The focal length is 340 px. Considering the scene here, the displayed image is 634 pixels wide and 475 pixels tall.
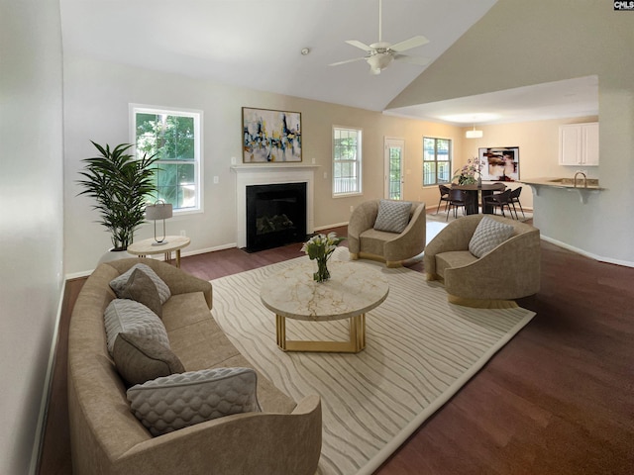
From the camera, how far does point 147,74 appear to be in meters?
4.75

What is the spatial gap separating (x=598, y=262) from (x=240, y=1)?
5.86 m

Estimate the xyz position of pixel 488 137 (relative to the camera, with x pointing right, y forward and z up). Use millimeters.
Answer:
(5296, 10422, 3098)

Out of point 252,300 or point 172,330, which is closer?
point 172,330

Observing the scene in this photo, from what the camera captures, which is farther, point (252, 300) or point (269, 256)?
point (269, 256)

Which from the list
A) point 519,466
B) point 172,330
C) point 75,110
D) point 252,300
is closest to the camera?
point 519,466

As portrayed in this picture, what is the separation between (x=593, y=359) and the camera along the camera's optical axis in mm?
2447

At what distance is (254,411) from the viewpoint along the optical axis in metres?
1.20

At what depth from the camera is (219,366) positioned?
1709 millimetres

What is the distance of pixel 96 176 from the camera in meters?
4.13

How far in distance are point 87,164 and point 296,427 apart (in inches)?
178

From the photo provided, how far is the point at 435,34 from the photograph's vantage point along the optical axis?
5961mm

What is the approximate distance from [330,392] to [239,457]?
1123 millimetres

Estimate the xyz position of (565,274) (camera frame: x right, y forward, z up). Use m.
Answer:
(3.12, 4.25, -0.47)

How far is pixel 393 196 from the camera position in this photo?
9.02 metres

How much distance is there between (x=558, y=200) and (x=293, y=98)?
499cm

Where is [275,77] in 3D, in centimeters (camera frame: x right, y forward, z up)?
(-70, 572, 271)

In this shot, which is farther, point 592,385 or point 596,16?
point 596,16

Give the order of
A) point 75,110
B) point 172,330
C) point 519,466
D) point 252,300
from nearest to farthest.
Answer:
point 519,466, point 172,330, point 252,300, point 75,110

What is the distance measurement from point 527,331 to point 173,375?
9.38 ft

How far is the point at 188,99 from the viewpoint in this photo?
202 inches

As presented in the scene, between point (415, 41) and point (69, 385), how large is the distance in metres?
3.71

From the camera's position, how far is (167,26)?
418 cm
